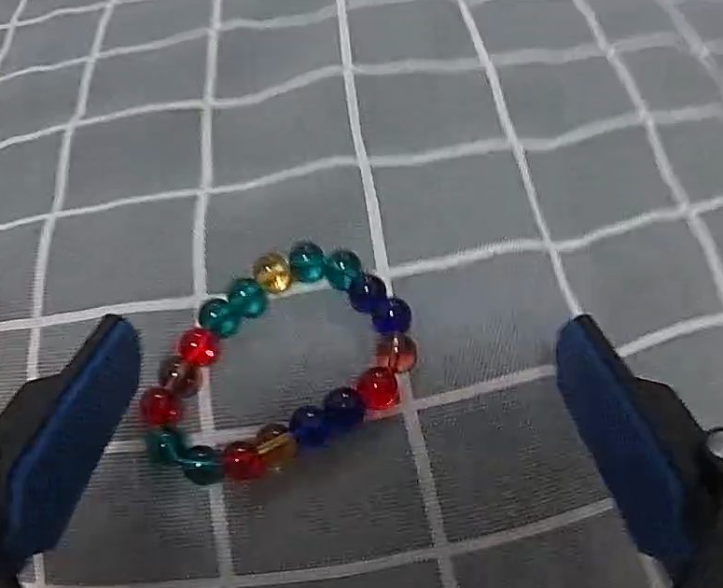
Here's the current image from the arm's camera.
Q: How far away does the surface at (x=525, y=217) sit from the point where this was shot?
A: 6.3 inches
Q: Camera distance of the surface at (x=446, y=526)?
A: 5.0 inches
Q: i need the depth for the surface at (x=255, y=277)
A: 5.9 inches
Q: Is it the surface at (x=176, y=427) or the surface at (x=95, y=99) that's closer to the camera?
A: the surface at (x=176, y=427)
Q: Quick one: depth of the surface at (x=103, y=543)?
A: 4.9 inches
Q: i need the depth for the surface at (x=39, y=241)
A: 6.2 inches
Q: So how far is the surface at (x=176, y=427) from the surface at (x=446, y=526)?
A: 2.7 inches
